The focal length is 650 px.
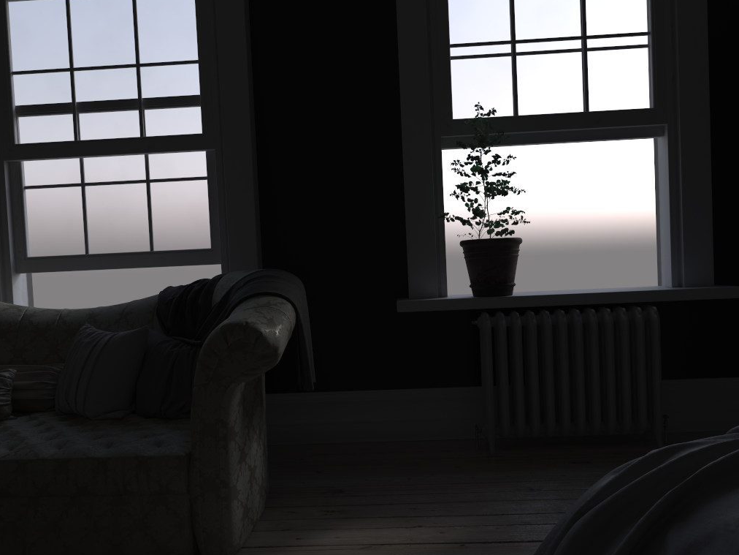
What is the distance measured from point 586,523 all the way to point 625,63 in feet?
10.6

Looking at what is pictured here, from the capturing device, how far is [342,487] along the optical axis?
130 inches

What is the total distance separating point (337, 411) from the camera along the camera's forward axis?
415 cm

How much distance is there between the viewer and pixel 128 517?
2.53m

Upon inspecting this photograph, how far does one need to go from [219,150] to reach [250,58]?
0.61m

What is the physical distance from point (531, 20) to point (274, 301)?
2487 mm

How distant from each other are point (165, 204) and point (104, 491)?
6.89ft

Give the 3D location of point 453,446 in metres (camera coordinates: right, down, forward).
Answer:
(0.52, 1.04, 3.95)

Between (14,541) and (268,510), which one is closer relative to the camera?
(14,541)

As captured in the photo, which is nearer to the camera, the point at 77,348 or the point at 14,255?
the point at 77,348

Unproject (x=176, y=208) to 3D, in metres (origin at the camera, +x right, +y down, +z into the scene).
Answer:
(-1.24, -0.44, 4.17)

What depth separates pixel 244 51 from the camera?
4018 millimetres

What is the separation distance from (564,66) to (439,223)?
1218mm

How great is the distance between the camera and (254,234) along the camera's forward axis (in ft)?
13.2

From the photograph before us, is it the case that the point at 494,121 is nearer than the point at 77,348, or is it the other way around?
the point at 77,348

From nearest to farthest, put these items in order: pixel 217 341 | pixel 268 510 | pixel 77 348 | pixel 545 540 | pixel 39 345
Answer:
pixel 545 540 < pixel 217 341 < pixel 268 510 < pixel 77 348 < pixel 39 345

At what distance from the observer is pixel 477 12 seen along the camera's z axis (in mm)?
3996

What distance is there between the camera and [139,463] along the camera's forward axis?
2.54m

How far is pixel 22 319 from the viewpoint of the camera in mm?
3633

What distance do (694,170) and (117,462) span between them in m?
3.52

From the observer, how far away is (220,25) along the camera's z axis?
158 inches

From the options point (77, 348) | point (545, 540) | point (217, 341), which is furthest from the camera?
point (77, 348)

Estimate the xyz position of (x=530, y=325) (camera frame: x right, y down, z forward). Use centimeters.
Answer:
(93, 27, 373)
